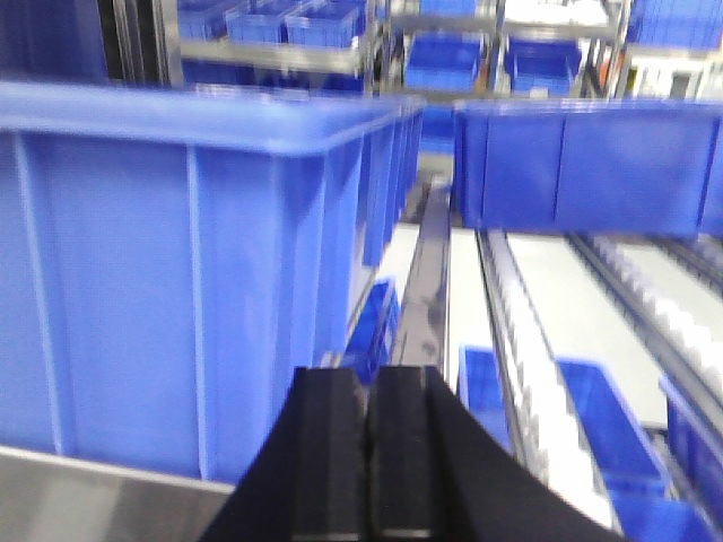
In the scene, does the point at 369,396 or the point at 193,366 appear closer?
the point at 369,396

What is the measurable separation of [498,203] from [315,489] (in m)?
0.756

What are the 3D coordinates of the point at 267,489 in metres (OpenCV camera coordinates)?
(-0.013, 0.032, 0.075)

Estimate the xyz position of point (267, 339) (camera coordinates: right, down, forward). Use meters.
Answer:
(-0.036, 0.034, 0.216)

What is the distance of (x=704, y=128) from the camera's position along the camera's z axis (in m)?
0.711

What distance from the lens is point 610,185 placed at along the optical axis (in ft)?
2.491

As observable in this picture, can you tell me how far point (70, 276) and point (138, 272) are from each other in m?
0.030

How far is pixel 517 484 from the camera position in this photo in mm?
73

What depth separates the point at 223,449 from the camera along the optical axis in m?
0.236

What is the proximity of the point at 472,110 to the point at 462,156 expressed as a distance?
0.075m

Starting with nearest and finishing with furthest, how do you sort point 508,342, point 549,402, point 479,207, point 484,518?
point 484,518
point 549,402
point 508,342
point 479,207

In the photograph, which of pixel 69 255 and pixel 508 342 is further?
pixel 508 342

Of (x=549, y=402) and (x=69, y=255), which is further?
(x=549, y=402)

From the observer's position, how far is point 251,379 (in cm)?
22.3

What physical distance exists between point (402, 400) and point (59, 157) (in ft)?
0.560

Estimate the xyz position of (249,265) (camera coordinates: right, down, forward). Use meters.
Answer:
(-0.042, 0.005, 0.208)

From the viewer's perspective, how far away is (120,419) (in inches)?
9.33

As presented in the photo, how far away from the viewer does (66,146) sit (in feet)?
0.668

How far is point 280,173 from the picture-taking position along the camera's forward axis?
0.649 ft

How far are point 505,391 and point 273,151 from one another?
28.7 centimetres

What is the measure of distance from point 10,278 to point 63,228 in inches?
1.51

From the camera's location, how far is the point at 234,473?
9.39 inches

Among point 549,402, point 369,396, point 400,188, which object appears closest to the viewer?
point 369,396
